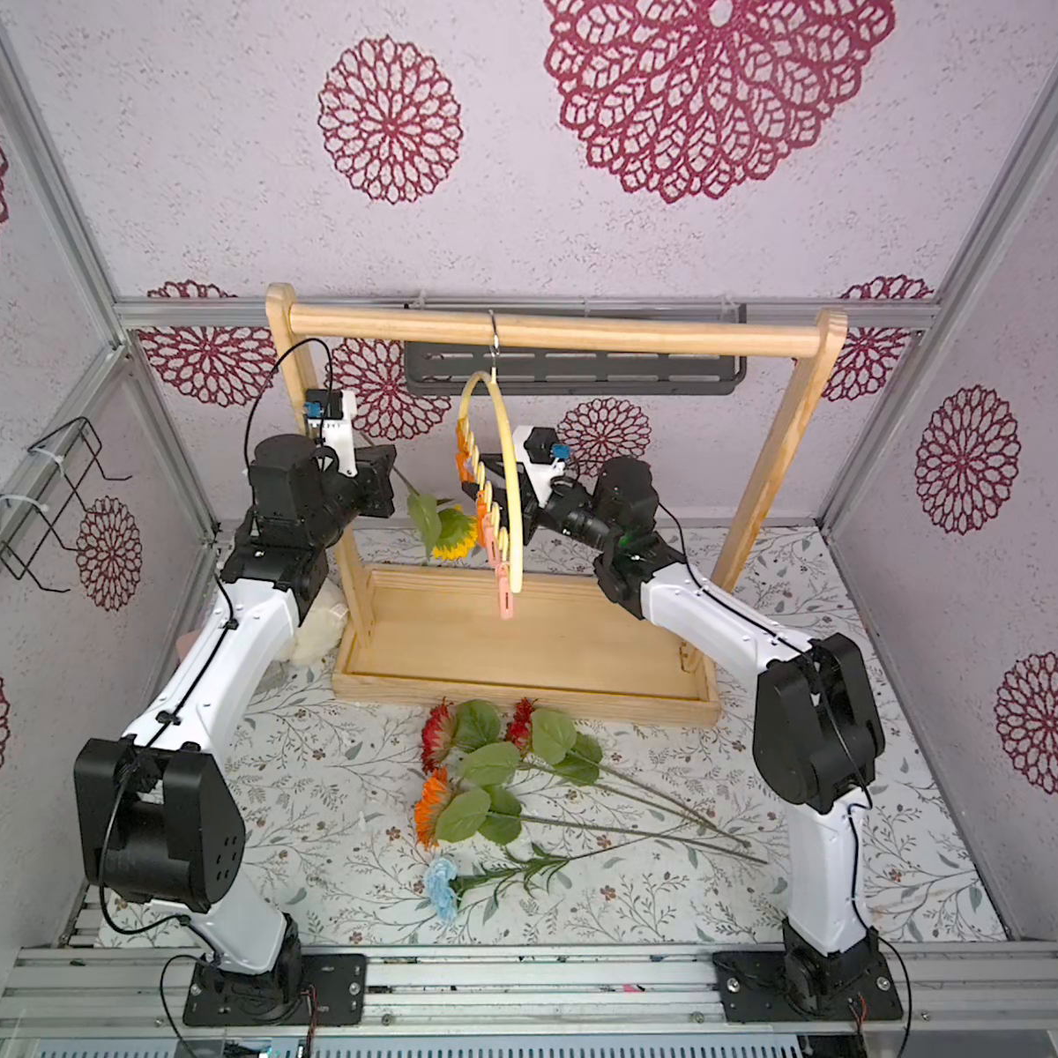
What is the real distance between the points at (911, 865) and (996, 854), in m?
0.14
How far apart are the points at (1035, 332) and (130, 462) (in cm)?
128.0
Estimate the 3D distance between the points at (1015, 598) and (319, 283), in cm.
102.8
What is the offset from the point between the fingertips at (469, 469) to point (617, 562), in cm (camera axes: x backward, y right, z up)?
8.0, 16.5, -11.6
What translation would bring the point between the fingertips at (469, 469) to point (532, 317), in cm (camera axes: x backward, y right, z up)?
17.8, 6.6, 11.2
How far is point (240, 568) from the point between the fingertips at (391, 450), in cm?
27.6
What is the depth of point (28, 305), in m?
0.79
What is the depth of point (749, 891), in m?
0.83
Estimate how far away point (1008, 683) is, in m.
0.86
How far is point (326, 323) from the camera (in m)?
0.64
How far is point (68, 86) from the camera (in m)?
0.75
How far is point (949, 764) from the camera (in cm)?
97.5
